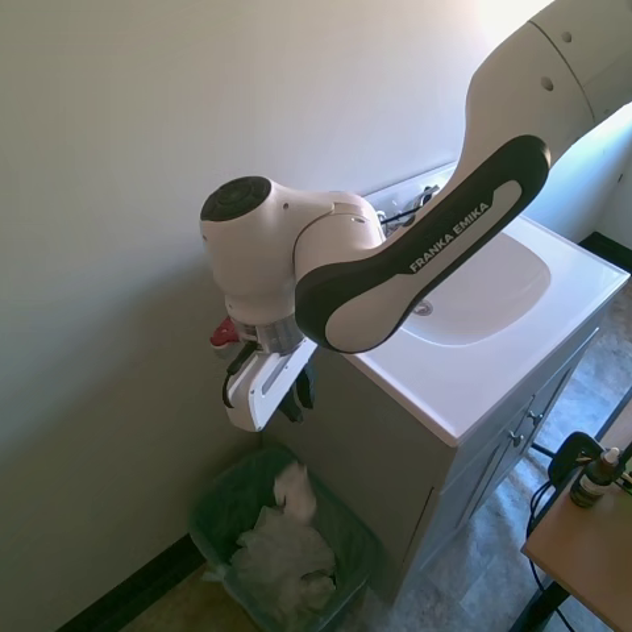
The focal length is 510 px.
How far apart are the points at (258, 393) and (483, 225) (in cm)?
30.4
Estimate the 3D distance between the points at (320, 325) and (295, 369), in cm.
20.5
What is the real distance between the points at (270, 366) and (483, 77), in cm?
36.3
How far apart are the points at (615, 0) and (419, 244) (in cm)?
23.6
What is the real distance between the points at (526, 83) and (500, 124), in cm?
3.9
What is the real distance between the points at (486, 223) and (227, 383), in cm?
30.6
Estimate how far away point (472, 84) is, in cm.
45.2
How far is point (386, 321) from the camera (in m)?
0.453
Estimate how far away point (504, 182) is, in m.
0.416
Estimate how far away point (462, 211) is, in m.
0.417
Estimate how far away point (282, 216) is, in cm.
48.0
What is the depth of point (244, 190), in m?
0.481
